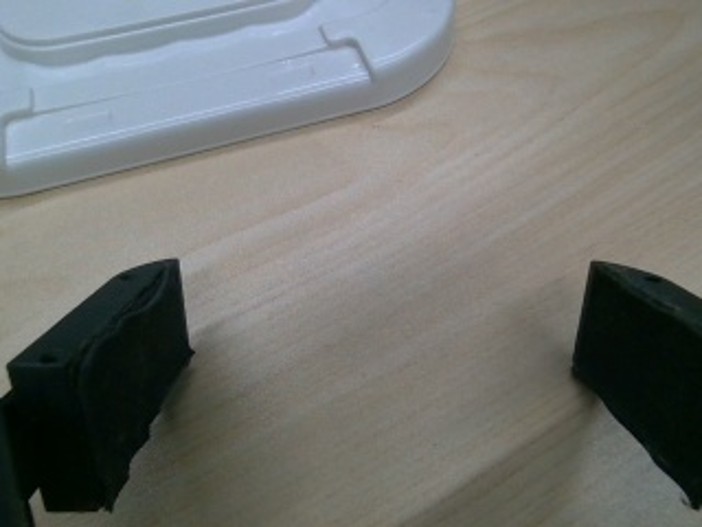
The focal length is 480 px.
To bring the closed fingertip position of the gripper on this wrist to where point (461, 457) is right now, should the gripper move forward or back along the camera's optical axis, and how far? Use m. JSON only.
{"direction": "back", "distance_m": 0.020}

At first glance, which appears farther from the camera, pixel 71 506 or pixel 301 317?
pixel 301 317

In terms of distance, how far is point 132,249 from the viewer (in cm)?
11.4

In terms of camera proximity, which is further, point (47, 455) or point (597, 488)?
point (597, 488)

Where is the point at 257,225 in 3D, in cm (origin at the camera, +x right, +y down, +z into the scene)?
(-2.3, -1.0, 11.8)

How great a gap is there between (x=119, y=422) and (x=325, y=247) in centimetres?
6.2

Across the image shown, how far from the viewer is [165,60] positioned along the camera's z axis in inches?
5.31

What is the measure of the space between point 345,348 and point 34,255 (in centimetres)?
7.8

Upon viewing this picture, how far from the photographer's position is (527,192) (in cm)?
12.4

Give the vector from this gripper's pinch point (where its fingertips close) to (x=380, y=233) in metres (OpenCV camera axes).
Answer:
(0.000, -0.015, 0.003)

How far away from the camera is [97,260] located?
0.112 m

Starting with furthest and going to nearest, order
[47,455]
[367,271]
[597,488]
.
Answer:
[367,271]
[597,488]
[47,455]

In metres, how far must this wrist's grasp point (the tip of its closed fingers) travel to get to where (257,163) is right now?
0.049

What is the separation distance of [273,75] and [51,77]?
0.064 meters

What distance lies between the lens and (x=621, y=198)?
0.405 ft

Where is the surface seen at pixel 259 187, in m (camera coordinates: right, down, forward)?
(-0.024, -0.020, 0.123)

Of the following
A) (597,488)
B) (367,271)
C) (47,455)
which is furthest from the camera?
(367,271)

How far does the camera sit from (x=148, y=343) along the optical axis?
2.93 inches

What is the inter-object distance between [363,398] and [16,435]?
0.198ft

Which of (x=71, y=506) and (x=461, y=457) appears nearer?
(x=71, y=506)

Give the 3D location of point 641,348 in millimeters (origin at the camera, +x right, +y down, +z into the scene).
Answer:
(47, 14, 77)

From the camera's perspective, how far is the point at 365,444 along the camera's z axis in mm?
94

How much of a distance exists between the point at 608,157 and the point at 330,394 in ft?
0.321

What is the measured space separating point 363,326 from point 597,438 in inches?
2.06

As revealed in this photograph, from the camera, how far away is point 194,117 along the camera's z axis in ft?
0.395

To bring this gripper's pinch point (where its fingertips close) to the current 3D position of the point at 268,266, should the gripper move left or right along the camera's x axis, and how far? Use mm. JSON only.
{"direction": "left", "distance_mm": 27}

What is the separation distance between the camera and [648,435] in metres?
0.076
